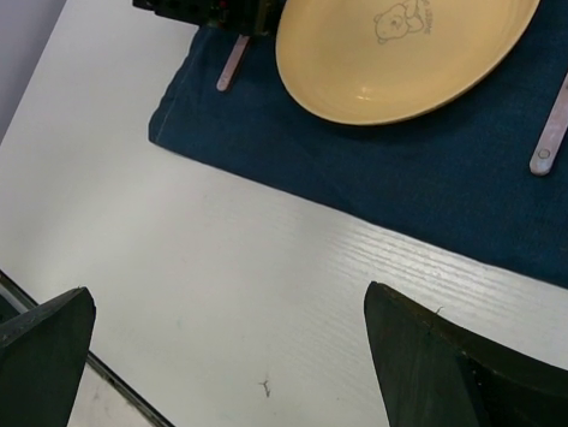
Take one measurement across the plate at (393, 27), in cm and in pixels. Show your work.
Physical span ≈ 19.2 cm
Opposite edges: (277, 33), (521, 33)
Span in pixels = 521 - 277 = 244 px
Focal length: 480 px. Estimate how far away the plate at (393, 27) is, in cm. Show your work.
Distance from the camera = focal length × physical span / span in pixels = 480 × 19.2 / 244 = 37.8 cm
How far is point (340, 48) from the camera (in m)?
0.394
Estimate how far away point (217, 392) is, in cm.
38.1
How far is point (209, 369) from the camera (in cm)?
39.2
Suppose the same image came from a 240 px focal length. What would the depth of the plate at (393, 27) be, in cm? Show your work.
Distance from the camera = focal length × physical span / span in pixels = 240 × 19.2 / 244 = 18.9 cm
